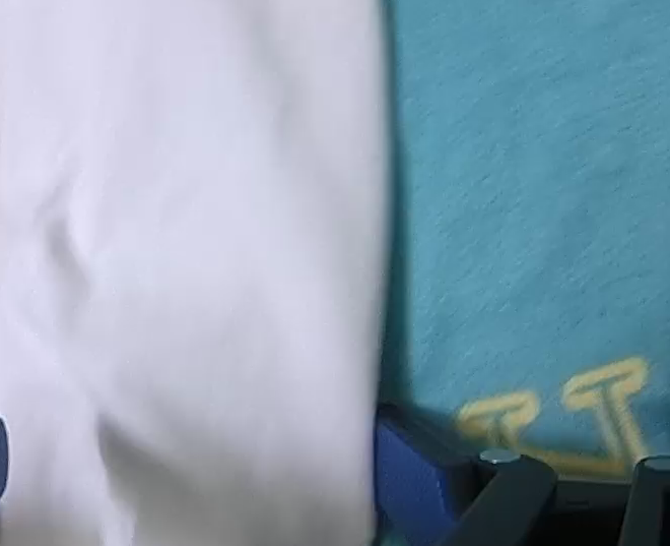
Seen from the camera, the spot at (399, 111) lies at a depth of 17.4 centimetres.
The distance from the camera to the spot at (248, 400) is 16.5 centimetres.
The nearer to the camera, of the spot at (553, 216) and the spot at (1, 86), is the spot at (553, 216).
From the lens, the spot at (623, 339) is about 14.6 centimetres away.
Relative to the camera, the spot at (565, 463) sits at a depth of 14.7 centimetres.
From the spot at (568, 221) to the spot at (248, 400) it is 8.0 centimetres.
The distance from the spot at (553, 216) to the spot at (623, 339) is 3.0 centimetres.
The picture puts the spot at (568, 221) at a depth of 15.5 centimetres.
